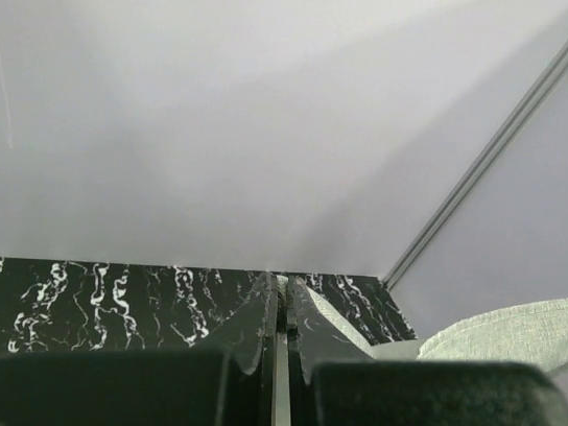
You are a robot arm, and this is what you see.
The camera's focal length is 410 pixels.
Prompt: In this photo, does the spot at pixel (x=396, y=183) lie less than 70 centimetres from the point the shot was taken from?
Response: no

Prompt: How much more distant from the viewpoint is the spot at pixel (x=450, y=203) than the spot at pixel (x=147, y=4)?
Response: 50.8 centimetres

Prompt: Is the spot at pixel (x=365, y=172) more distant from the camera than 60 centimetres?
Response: yes

